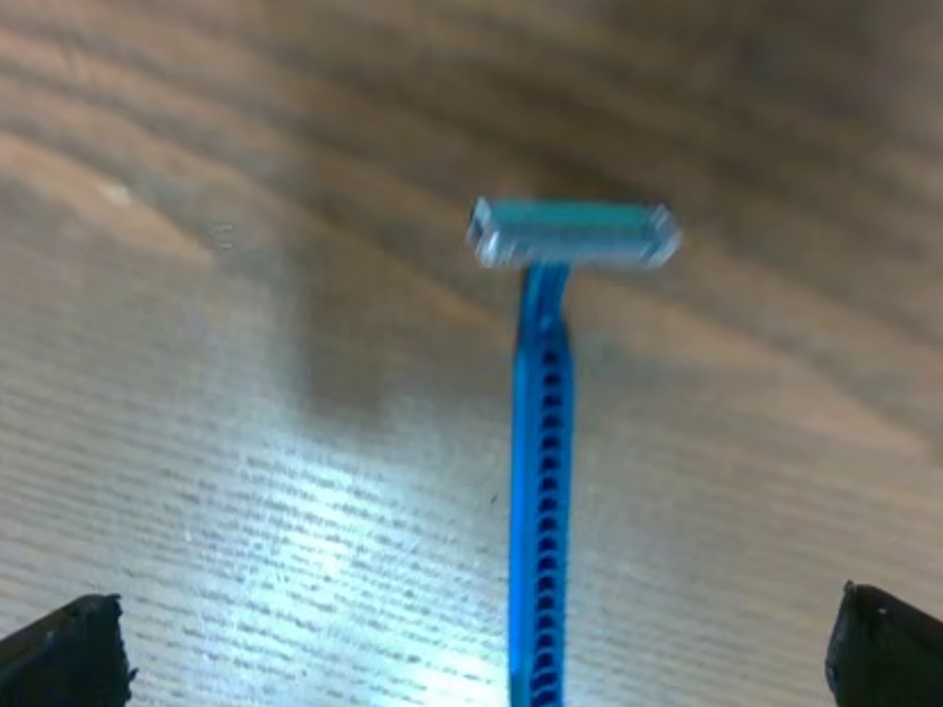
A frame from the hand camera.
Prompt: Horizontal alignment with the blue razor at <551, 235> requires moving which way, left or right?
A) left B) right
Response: B)

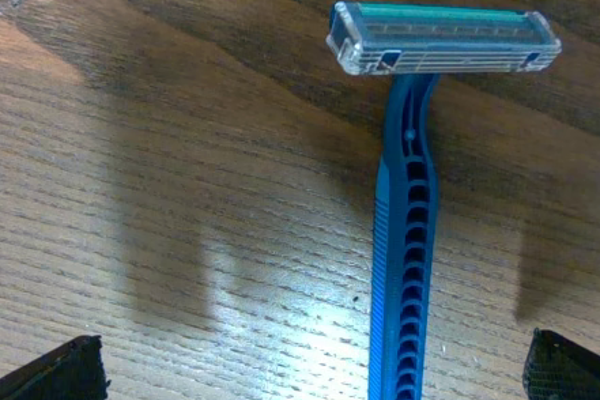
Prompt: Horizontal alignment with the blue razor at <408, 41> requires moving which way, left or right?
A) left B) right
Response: B)

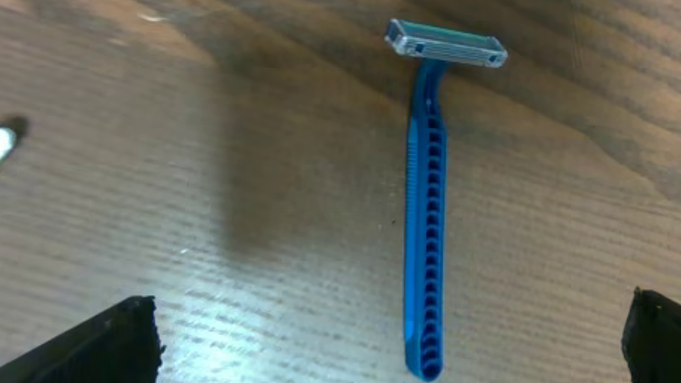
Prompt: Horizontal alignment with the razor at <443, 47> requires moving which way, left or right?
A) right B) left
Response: A)

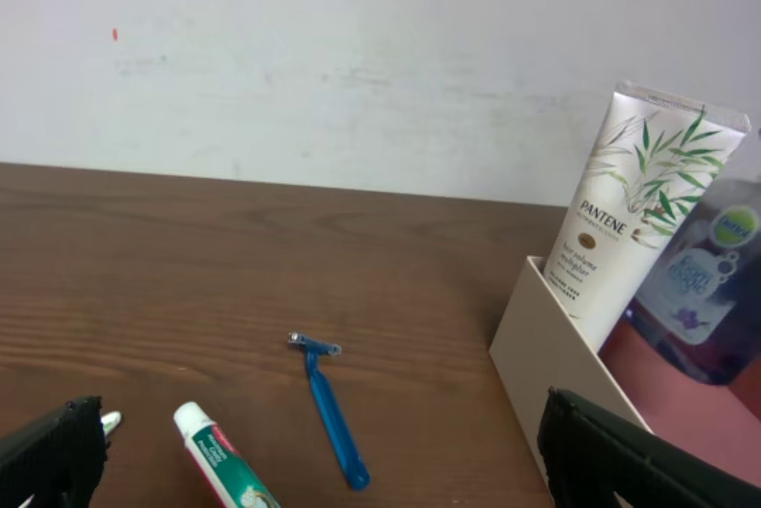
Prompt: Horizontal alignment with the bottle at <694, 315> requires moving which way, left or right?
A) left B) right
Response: B)

